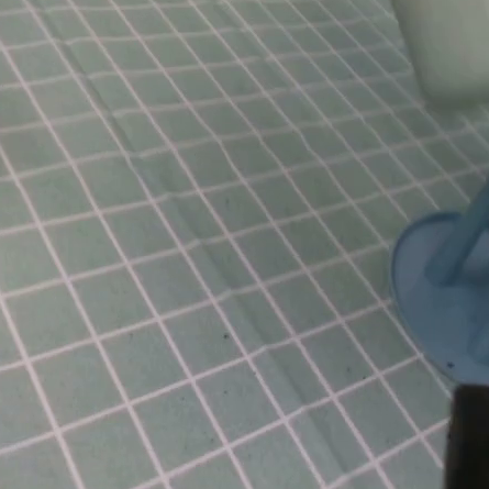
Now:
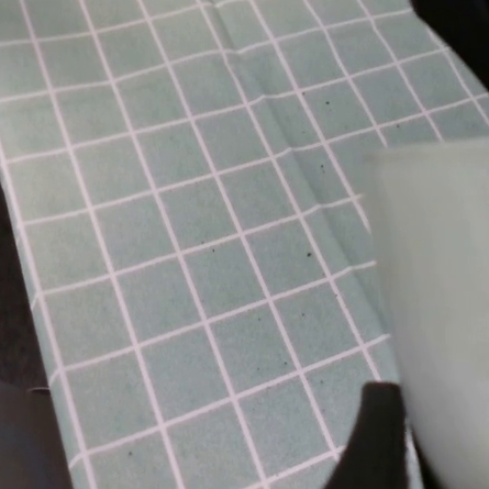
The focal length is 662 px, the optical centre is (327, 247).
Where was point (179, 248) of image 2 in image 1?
[96, 334]
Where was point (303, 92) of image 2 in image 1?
[205, 192]
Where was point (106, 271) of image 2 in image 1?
[19, 359]
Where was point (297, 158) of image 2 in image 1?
[206, 250]
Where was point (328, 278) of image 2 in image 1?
[246, 357]
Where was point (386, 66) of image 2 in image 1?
[276, 173]
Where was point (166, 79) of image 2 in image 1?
[70, 176]
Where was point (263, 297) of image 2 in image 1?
[185, 377]
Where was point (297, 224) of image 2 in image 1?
[211, 309]
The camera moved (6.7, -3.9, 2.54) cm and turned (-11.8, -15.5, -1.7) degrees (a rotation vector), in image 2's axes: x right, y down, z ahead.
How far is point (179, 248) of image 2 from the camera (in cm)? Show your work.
Same point in image 1: (96, 334)
Lens distortion: small
Without the rotation = (96, 334) rotated by (11.8, 15.5, 1.7) degrees = (285, 191)
Parallax in x = 285 − 179 = 106 px
Pixels from centre = 285 − 327 = -42 px
Depth = (focal length × move right − pixels from centre × move ahead) ÷ parallax = (662 × 6.7 − (-42) × 2.54) ÷ 106 = (4435.4 − (-106.68)) ÷ 106 = 4542.08 ÷ 106 = 42.8 cm
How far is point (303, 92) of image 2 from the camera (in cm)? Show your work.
Same point in image 1: (205, 192)
Lens distortion: small
Without the rotation = (205, 192) rotated by (11.8, 15.5, 1.7) degrees = (389, 50)
Parallax in x = 389 − 303 = 86 px
Pixels from centre = 389 − 327 = 62 px
Depth = (focal length × move right − pixels from centre × move ahead) ÷ parallax = (662 × 6.7 − 62 × 2.54) ÷ 86 = (4435.4 − 157.48) ÷ 86 = 4277.92 ÷ 86 = 49.7 cm
